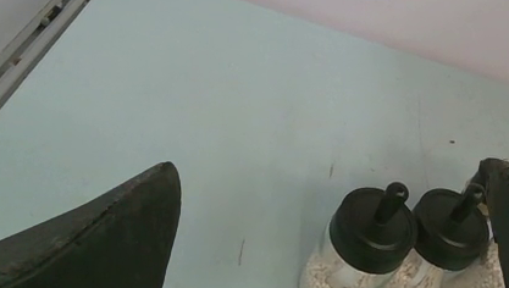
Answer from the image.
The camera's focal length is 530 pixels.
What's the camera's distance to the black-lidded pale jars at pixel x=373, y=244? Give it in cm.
36.4 centimeters
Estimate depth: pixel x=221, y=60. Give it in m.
0.634 meters
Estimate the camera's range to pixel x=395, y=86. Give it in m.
0.674 meters
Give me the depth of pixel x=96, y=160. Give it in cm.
50.2 centimeters
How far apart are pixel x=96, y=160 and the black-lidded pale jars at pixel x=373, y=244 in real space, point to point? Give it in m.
0.268 meters
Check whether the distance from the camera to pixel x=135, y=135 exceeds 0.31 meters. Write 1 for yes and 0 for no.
1
